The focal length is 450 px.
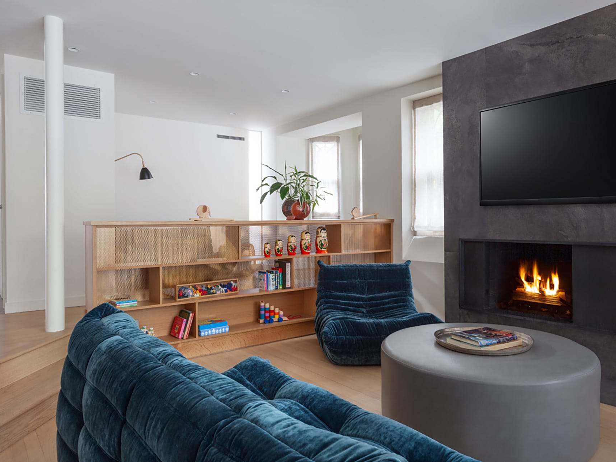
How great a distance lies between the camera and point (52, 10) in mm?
3259

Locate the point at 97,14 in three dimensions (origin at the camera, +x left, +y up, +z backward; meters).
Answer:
(1.54, 1.59, -3.30)

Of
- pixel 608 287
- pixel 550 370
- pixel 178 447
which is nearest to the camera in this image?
pixel 178 447

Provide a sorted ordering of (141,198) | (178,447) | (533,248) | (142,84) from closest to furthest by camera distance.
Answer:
(178,447) < (533,248) < (142,84) < (141,198)

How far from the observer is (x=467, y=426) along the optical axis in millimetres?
1899

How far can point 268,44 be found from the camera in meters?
3.87

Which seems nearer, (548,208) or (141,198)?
(548,208)

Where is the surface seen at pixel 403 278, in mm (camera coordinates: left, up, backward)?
(-877, -433, -4055)

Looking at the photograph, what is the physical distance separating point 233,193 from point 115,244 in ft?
12.5

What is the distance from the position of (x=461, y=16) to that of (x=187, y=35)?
2181 mm

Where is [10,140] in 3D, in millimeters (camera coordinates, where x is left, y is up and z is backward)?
(2723, 826, -4125)

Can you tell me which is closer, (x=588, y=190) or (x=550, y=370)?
(x=550, y=370)

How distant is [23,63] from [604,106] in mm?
4944

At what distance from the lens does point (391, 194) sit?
5.21m

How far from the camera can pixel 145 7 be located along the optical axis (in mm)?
3200

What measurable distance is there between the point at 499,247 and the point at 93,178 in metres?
3.94

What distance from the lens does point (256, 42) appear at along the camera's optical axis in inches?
151

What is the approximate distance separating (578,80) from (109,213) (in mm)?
4350

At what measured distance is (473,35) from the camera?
3.70 meters

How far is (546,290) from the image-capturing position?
12.2 feet

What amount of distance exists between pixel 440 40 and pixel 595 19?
114cm

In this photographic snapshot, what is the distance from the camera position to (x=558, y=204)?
348 centimetres

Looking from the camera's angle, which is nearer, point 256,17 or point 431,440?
point 431,440
